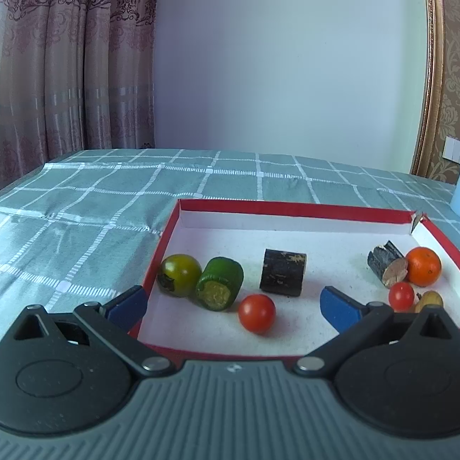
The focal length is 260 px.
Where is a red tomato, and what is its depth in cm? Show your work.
Position in the image: (256, 312)
Opposite edges: (238, 313), (275, 313)
Size in pixels = 275 - 238 = 37 px
Real size: about 2.6 cm
Depth = focal length * real size / size in pixels = 260 * 2.6 / 37 = 18.3 cm
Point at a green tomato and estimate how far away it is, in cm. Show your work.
Position in the image: (179, 274)
Opposite edges: (169, 294), (187, 255)
Size in pixels = sqrt((187 - 169)^2 + (294 - 255)^2) = 43 px
Real size: about 3.3 cm
Depth = focal length * real size / size in pixels = 260 * 3.3 / 43 = 20.0 cm
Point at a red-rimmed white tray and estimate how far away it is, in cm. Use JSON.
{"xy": [336, 238], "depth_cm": 29.3}
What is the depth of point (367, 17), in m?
0.73
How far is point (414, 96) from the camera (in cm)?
80.9
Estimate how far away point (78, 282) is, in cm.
20.5
